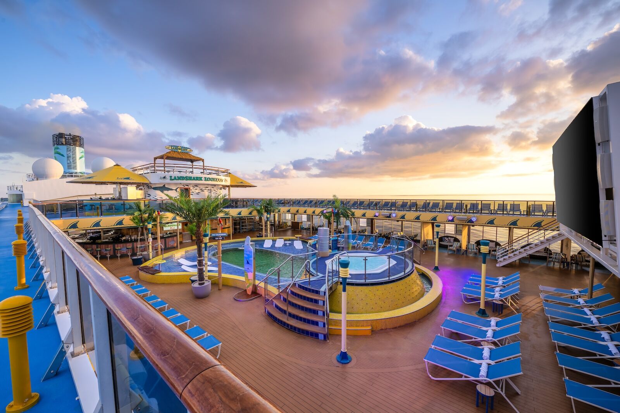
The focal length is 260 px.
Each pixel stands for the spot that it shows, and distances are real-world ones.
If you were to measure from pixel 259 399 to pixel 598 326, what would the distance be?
1197 cm

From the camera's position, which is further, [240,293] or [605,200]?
[240,293]

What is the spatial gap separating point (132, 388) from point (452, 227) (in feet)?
282

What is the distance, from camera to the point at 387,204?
2581 centimetres

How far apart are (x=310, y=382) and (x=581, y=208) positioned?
7.95 m

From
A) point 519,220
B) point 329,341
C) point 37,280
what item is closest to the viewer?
point 37,280

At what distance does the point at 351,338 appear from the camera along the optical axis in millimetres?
8383

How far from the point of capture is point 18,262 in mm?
3830

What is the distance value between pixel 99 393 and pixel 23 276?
4094 mm

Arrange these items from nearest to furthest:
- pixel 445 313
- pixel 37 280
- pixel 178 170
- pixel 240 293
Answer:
pixel 37 280, pixel 445 313, pixel 240 293, pixel 178 170

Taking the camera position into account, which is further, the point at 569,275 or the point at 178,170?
the point at 178,170

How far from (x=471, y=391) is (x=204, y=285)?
33.6 ft

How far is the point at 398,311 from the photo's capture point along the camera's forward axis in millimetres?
9336

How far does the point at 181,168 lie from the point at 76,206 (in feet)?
40.2

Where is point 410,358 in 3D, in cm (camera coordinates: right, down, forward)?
(278, 422, 721)

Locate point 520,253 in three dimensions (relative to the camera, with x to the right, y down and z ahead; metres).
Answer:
(12.59, 2.80, 15.55)

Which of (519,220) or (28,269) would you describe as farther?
(519,220)

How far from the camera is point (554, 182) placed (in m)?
11.4

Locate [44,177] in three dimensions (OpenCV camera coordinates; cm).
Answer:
(-4106, -449, 4028)

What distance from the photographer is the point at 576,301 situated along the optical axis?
9.79 metres

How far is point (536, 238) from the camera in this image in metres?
18.9

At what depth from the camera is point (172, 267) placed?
16641 millimetres

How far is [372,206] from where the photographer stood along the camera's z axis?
26.0 metres
